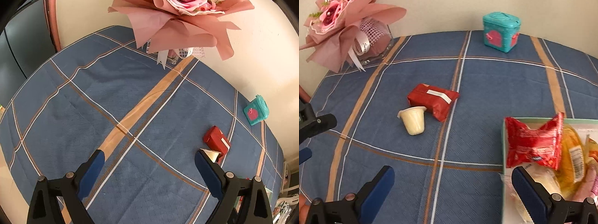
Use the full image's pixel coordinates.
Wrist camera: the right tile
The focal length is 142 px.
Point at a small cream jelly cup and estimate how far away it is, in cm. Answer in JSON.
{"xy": [414, 120], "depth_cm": 20.7}
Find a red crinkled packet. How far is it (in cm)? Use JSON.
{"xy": [532, 145], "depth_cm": 13.8}
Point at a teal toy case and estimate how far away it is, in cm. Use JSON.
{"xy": [501, 32], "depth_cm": 25.2}
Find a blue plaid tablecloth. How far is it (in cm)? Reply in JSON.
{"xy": [408, 193], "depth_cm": 18.4}
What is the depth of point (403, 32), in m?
0.393
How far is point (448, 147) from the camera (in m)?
0.210
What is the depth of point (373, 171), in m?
0.204
